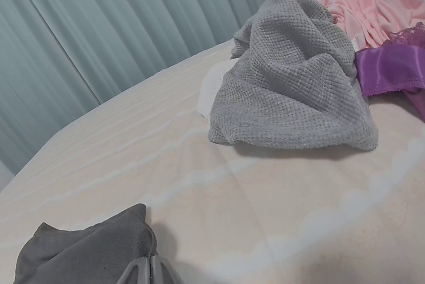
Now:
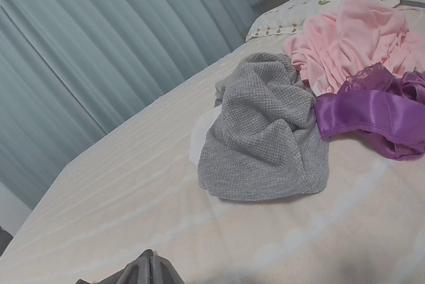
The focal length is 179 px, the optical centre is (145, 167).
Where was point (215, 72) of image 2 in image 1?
[226, 46]
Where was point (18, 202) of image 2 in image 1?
[3, 168]
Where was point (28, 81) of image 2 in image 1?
[27, 42]
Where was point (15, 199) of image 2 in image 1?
[2, 166]
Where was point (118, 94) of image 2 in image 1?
[120, 65]
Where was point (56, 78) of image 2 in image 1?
[56, 41]
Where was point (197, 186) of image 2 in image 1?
[206, 139]
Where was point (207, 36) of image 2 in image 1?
[221, 17]
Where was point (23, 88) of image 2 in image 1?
[21, 49]
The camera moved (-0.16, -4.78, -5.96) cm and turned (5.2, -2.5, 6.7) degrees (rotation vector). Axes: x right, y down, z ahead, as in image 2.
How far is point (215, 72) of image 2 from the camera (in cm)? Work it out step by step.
Match in image 1: (226, 46)
Lens distortion: too large to triangulate
Estimated depth ≈ 65.9 cm
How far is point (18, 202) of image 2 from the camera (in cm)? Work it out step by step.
Match in image 1: (3, 168)
Lens distortion: too large to triangulate
Estimated depth ≈ 206.8 cm
